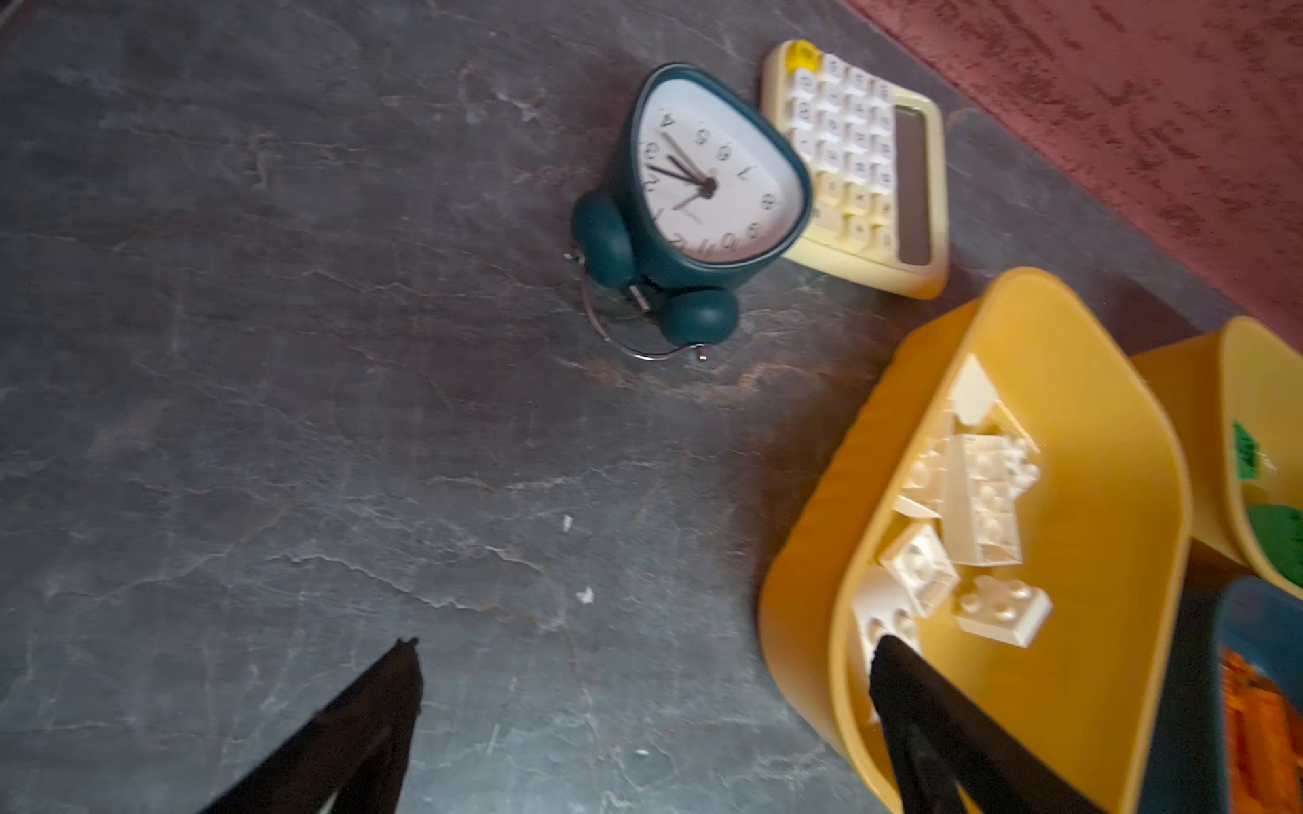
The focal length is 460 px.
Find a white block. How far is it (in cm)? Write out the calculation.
Position in the image: (1006, 612)
Opposite edges: (994, 640), (1012, 580)
Size in pixels = √((1012 - 994)² + (640 - 580)²) = 63 px
True size ≈ 3.1 cm
Depth = focal length × true size / size in pixels = 460 × 3.1 / 63 = 22.6 cm
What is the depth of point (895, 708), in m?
0.086
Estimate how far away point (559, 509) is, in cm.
19.1
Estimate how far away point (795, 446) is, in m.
0.235
